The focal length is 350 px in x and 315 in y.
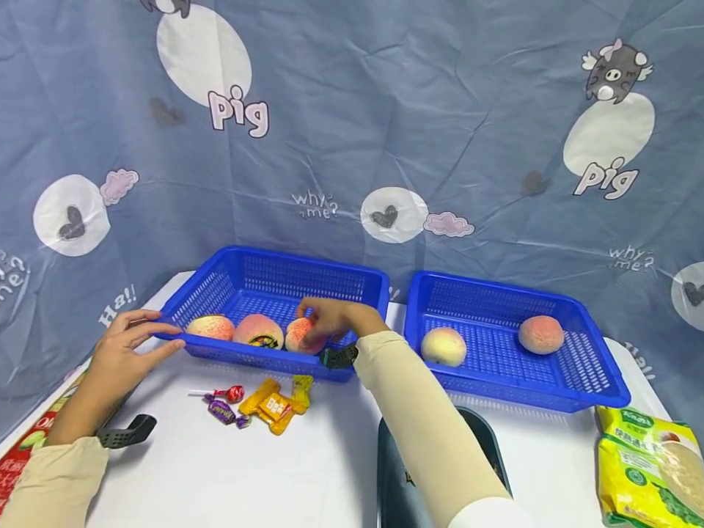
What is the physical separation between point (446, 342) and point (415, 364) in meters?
0.21

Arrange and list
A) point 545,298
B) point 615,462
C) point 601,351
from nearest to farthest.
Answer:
point 615,462 → point 601,351 → point 545,298

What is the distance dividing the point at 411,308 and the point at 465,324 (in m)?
0.17

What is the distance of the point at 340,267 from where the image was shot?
71.1cm

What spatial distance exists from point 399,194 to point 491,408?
43.4cm

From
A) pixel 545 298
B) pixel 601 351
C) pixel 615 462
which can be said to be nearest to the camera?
pixel 615 462

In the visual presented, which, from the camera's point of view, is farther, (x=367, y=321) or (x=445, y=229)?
(x=445, y=229)

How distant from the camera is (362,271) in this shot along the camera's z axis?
0.70m

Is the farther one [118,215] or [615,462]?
[118,215]

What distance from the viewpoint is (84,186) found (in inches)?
20.39

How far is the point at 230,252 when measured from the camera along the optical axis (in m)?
0.72

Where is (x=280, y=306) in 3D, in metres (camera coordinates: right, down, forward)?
(-0.148, 0.099, 0.741)

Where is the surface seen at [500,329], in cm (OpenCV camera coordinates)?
(31.4, 15.3, 72.3)

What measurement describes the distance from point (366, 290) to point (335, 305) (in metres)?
0.20

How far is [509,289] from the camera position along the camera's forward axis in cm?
70.4

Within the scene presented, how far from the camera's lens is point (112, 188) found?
0.58m

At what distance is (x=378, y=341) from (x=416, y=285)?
257 mm

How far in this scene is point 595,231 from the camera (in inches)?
24.98

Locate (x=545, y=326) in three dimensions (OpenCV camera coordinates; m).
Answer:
(0.371, 0.133, 0.651)

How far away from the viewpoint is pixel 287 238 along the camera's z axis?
2.371 ft

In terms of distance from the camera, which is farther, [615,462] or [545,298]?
[545,298]

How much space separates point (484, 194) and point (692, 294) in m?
0.42

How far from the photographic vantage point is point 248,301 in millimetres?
744
